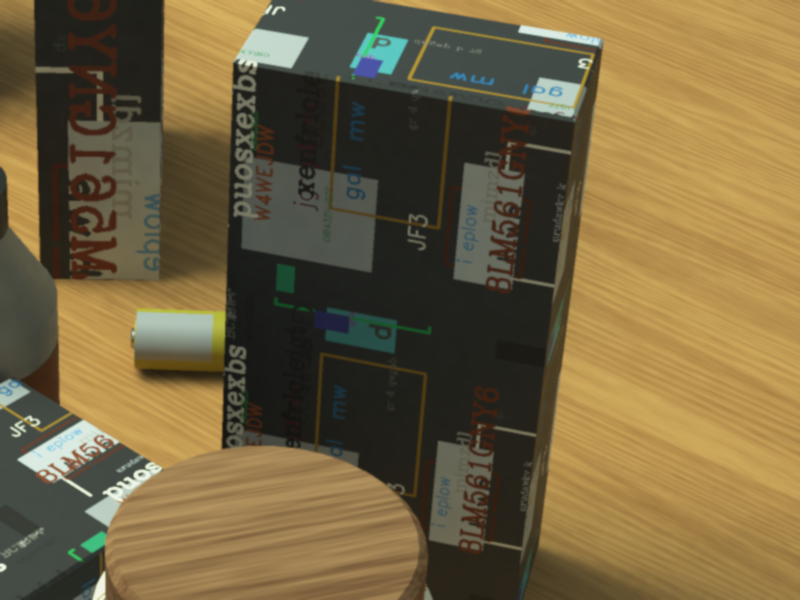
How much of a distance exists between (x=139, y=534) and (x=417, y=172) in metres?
0.120

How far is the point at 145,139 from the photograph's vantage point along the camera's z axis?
74.3 cm

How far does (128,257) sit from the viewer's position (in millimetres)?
768

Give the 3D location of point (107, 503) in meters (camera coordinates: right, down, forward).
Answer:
(-0.069, 0.048, 0.569)

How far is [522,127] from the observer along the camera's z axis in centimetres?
55.8

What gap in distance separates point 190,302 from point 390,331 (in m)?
0.179

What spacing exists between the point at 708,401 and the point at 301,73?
22.8cm

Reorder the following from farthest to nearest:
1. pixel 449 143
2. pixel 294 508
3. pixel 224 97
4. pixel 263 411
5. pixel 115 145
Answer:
1. pixel 224 97
2. pixel 115 145
3. pixel 263 411
4. pixel 449 143
5. pixel 294 508

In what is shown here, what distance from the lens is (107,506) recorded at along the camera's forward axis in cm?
56.8

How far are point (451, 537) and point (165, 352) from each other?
134mm

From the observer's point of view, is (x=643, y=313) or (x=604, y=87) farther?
(x=604, y=87)

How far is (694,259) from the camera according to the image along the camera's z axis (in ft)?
2.642

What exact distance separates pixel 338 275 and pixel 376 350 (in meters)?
0.023

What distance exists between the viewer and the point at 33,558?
0.552m

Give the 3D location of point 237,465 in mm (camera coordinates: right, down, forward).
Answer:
(-35, 36, 523)

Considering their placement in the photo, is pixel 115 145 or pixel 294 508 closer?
pixel 294 508

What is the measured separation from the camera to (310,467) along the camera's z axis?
20.64 inches

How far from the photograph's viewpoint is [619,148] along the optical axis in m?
0.862

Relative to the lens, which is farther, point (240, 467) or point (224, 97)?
point (224, 97)

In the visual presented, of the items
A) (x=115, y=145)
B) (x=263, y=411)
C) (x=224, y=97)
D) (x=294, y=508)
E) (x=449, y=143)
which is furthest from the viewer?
(x=224, y=97)

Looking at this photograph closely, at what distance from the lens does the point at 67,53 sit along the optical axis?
0.724 meters

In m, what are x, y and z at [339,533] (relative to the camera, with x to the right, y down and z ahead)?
(-0.013, 0.049, 0.507)

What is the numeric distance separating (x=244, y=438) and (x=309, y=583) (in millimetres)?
138
